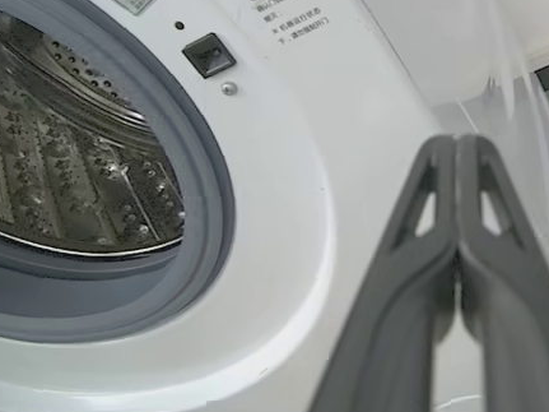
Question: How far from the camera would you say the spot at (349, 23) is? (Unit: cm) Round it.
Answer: ~32cm

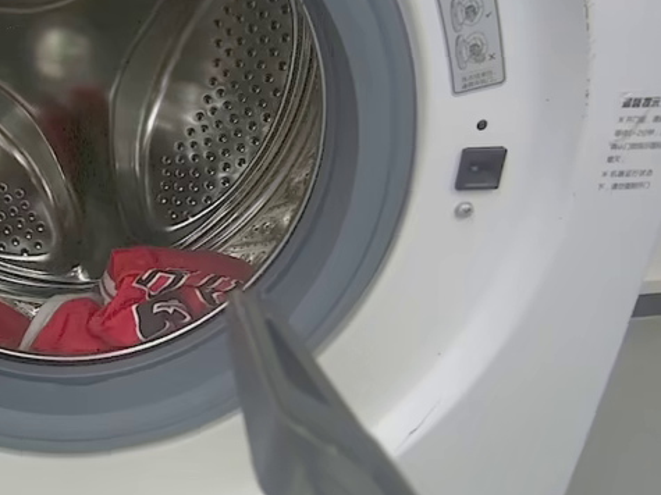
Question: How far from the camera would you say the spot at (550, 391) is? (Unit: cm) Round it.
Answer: ~45cm

